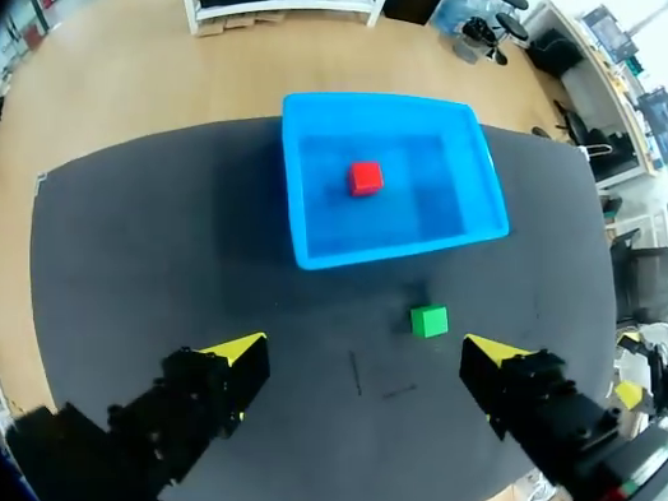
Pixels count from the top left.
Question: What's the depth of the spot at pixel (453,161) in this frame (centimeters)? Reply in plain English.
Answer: The spot at pixel (453,161) sits about 31.6 cm away.

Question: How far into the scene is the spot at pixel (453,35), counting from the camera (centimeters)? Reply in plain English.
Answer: Around 131.8 cm.

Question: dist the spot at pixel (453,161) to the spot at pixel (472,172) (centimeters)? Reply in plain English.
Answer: I'd say 4.0 cm.

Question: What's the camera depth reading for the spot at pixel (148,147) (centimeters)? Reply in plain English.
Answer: Somewhere near 26.4 cm.

